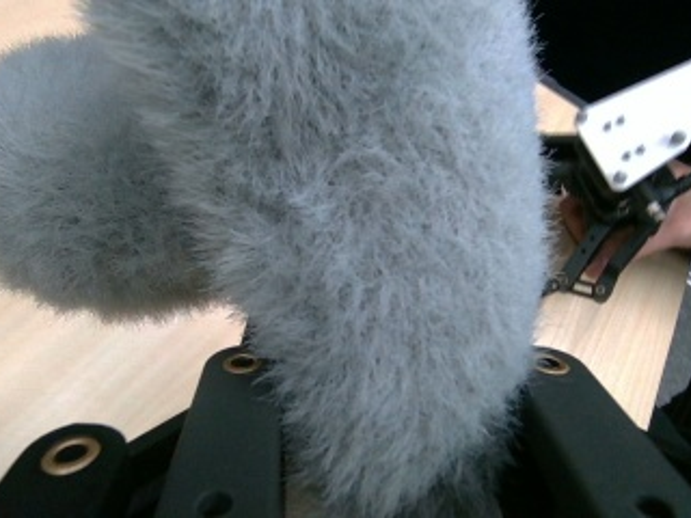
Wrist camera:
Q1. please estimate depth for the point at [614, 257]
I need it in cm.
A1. 30.3 centimetres

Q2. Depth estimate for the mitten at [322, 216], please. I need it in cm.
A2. 6.2 centimetres

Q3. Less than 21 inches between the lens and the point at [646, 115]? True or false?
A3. true

